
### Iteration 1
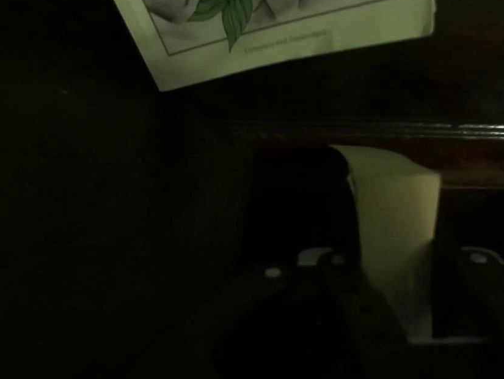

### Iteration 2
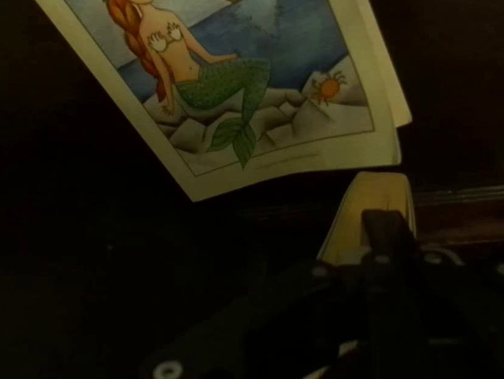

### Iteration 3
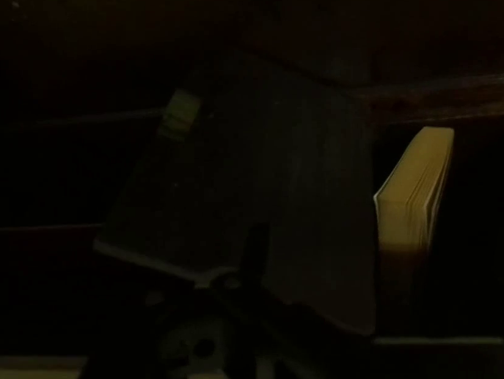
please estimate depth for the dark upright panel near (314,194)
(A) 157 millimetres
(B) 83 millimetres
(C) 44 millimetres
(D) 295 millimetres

D

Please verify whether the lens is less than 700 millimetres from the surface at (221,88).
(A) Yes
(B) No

A

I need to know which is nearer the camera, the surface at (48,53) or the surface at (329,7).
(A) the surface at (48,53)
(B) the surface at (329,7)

B

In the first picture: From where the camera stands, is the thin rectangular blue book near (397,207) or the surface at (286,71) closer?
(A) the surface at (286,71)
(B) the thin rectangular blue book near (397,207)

B

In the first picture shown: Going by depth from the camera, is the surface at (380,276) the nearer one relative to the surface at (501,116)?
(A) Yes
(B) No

A

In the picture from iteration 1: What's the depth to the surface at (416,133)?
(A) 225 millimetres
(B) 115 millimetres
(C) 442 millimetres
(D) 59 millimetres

A

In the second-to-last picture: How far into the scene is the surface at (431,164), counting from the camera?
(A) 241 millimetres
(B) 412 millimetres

A

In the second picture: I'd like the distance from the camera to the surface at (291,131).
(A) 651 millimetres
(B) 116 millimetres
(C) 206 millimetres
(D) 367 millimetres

C

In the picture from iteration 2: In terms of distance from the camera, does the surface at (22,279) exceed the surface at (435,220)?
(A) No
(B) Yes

A

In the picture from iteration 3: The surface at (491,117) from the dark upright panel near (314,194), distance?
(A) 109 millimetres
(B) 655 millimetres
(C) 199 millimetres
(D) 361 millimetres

C

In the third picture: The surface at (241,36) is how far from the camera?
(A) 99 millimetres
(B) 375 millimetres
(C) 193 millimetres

B

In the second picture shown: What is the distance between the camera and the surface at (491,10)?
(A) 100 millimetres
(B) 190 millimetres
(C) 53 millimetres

B

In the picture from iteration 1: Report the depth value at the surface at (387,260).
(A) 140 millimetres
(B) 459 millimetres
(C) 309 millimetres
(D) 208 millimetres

A

